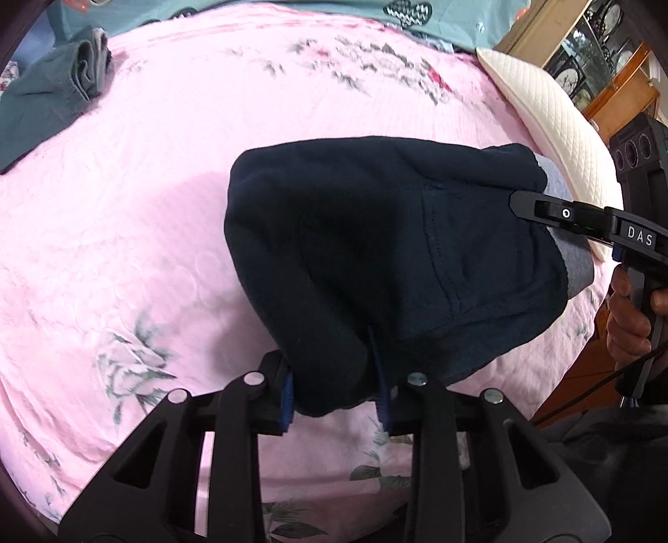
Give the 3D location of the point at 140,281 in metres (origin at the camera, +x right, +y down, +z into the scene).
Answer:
(-0.147, 0.011, 0.157)

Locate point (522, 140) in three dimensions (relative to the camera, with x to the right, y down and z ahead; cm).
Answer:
(48.0, -32.0, 46.3)

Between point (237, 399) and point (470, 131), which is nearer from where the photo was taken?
point (237, 399)

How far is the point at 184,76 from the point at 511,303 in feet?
1.43

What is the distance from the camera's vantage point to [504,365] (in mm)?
194

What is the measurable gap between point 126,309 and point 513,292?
10.76 inches

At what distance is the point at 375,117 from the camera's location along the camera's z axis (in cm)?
28.2

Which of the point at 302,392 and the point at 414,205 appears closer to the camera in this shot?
the point at 302,392

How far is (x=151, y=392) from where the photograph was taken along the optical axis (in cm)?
13.1

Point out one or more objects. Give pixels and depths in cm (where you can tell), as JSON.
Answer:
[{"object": "pink bedspread", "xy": [146, 208], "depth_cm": 17.8}, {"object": "navy pants", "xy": [375, 259], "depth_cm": 12.9}, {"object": "cream quilted pillow", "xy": [550, 125]}]

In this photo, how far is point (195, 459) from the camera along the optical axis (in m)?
0.05

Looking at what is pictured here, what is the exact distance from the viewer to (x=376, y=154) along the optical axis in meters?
0.13

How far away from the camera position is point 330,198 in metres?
0.13

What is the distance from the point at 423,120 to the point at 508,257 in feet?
0.87

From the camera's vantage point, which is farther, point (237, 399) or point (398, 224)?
point (398, 224)

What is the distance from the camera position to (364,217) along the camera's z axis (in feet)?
0.42

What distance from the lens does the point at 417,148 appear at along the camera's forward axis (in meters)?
0.13

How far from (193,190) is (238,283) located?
9.6 centimetres
